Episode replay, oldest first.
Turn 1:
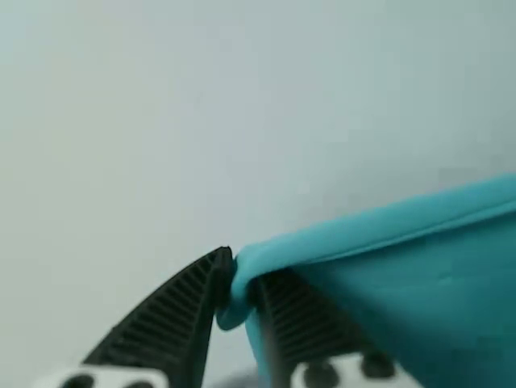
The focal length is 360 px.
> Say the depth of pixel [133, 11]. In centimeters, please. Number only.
30.7
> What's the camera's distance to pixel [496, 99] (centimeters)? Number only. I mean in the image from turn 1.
33.5
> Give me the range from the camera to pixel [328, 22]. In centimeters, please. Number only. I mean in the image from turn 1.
31.7
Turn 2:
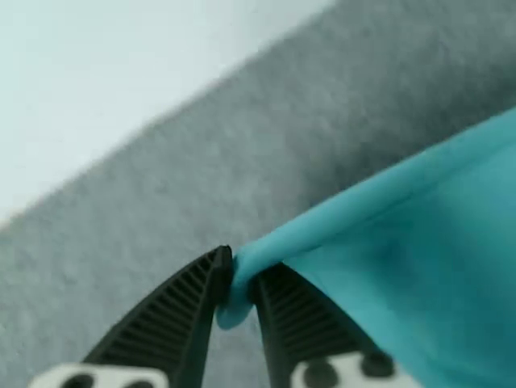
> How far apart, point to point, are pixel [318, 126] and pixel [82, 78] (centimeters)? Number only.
20.0
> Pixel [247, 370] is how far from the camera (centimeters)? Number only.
24.2
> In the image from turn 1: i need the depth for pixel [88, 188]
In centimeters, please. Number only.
33.3
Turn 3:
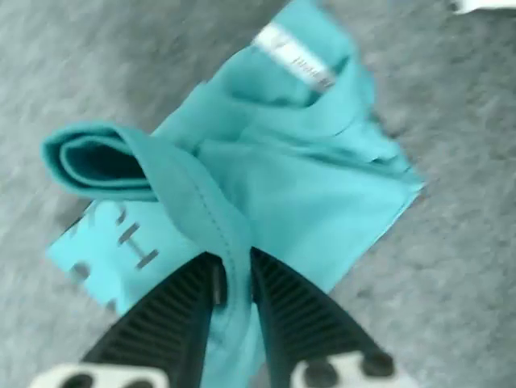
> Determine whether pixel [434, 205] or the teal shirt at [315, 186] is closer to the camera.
teal shirt at [315, 186]
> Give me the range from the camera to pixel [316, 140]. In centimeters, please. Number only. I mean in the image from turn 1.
33.6
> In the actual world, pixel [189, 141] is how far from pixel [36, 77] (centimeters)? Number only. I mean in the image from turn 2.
12.8
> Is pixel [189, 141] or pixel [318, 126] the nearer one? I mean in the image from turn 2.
pixel [318, 126]
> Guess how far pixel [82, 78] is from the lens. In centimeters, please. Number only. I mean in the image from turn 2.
30.5
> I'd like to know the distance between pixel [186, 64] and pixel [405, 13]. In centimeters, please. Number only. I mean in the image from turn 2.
18.2
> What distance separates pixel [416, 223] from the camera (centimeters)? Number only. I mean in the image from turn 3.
19.9
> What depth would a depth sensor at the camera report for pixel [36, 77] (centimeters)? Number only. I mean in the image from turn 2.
29.1
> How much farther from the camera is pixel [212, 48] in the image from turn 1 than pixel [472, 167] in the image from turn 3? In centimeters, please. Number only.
12.6
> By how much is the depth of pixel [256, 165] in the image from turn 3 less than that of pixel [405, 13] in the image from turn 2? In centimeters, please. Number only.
10.5
